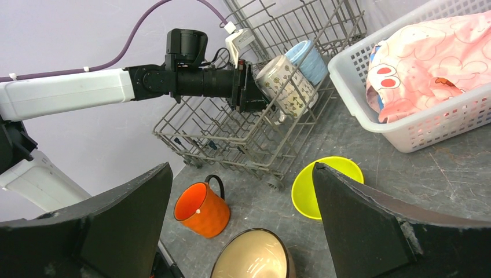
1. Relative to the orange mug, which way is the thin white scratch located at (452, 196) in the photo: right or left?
right
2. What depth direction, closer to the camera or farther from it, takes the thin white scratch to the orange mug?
farther
